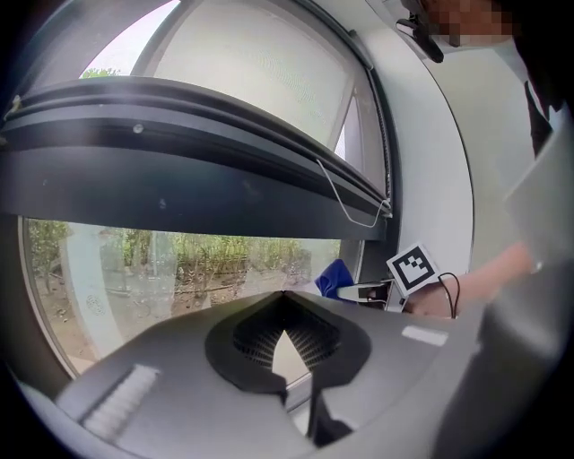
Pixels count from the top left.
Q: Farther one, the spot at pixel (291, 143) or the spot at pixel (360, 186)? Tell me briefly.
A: I'd go with the spot at pixel (360, 186).
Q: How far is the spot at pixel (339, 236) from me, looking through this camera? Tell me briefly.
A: Approximately 24.4 centimeters.
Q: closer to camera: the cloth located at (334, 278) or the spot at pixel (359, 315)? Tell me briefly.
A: Going with the spot at pixel (359, 315).
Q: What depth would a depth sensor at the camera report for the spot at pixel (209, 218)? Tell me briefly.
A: Roughly 11.6 centimeters.
